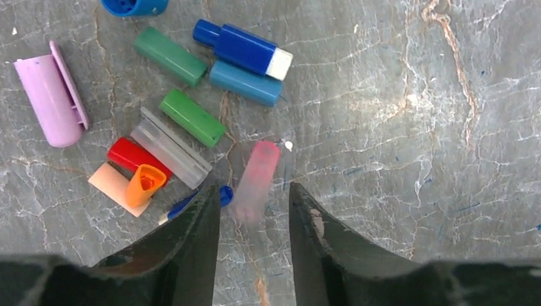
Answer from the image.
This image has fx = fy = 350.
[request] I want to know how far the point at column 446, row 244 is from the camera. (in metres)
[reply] Approximately 0.182 m.
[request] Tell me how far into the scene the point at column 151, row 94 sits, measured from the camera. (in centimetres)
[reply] Looks like 16.2 cm.
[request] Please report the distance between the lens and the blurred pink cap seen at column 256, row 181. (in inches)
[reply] Somewhere near 6.9 in.
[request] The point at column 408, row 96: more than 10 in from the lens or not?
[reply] No.
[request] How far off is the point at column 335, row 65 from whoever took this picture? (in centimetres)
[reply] Roughly 15.2 cm.
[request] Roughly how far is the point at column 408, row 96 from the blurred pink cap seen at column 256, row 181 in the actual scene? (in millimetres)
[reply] Close to 80 mm.
